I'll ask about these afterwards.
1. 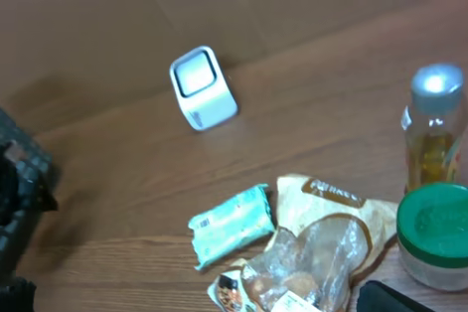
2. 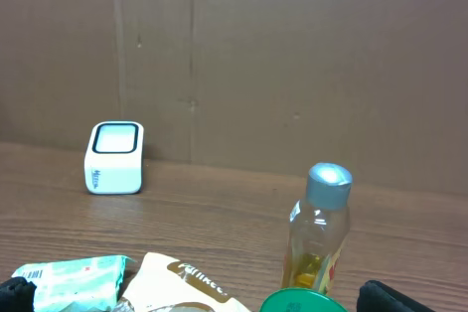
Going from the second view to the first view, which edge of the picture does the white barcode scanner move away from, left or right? Left
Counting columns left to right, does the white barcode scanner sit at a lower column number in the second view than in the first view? Yes
